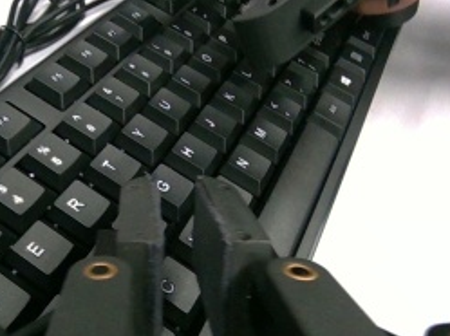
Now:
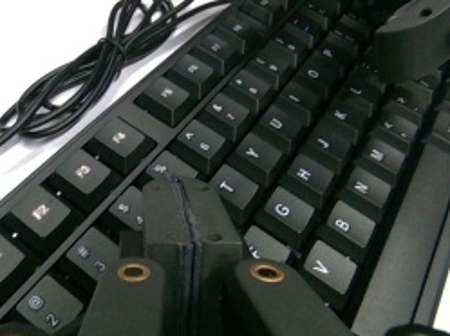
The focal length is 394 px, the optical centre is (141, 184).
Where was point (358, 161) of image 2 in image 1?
[243, 139]
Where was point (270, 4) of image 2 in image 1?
out of view
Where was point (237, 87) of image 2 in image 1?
[130, 71]
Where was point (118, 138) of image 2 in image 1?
[2, 121]
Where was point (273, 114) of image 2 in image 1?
[162, 96]
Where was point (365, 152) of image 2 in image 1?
[250, 131]
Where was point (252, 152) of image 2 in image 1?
[137, 132]
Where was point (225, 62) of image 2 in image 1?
[120, 47]
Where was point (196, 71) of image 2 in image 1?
[89, 56]
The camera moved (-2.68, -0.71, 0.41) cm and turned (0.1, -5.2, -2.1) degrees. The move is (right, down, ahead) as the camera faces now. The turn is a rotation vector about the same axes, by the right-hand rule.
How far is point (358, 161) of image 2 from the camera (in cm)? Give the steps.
Match in image 1: (243, 139)
Lens distortion: small
Without the rotation = (243, 139) rotated by (-0.1, 5.2, 2.1) degrees = (284, 143)
Shift in x = 284 - 358 = -74 px
Pixels from centre = 284 - 141 = 143 px
Depth = (focal length × move right - pixels from centre × move ahead) / shift = (394 × (-2.68) - 143 × 0.41) / (-74) = (-1055.92 - 58.63) / (-74) = -1114.55 / (-74) = 15.1 cm
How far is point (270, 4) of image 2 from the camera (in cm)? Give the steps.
Match in image 1: out of view, so can't triangulate
Estimated depth ≈ 19.2 cm
